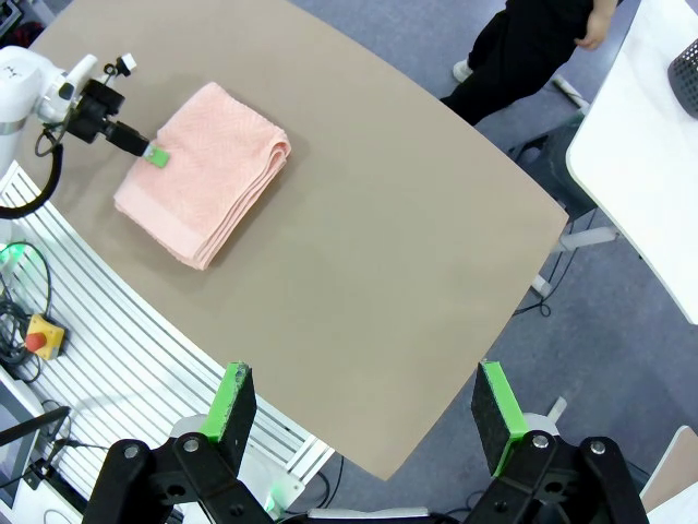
(1) Which one is closer up, point (542,140) or point (457,372)? Answer in JSON.
Solution: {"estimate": "point (457,372)"}
(2) Which has the larger depth value, point (395,397) or point (665,430)? Answer in JSON.
Solution: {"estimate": "point (665,430)"}
(3) What's the depth of point (135,417) in this frame (m)? Answer in JSON.
Solution: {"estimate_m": 0.71}
